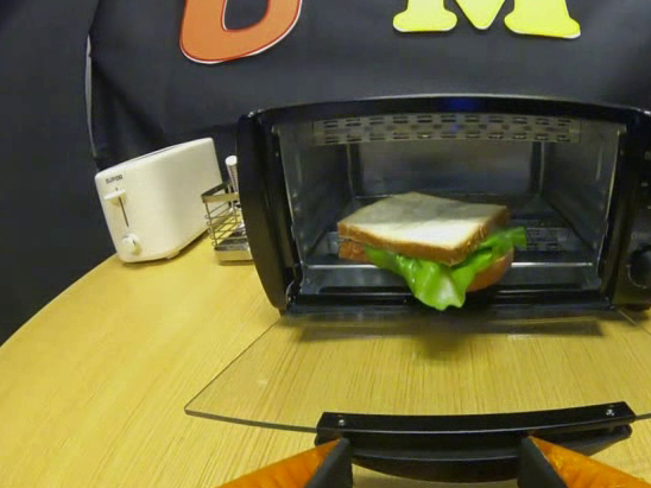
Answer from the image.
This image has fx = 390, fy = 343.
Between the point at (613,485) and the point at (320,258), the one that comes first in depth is the point at (613,485).
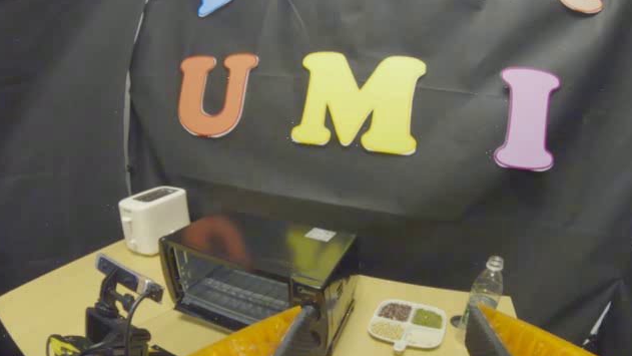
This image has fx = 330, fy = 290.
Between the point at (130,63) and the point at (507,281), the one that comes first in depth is the point at (507,281).
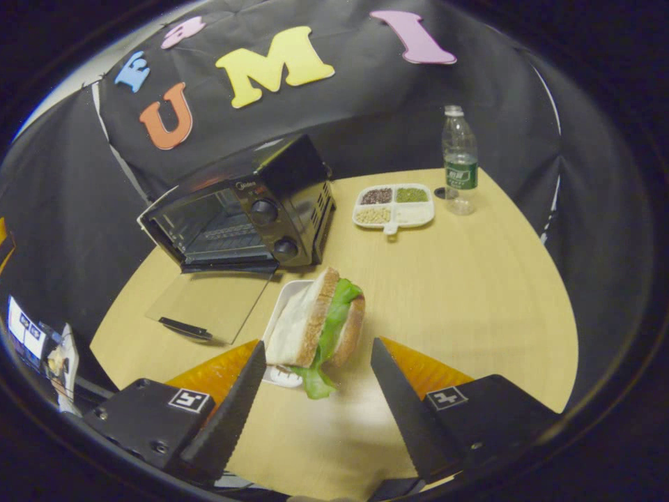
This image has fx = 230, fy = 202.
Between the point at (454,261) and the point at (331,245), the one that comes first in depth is the point at (454,261).
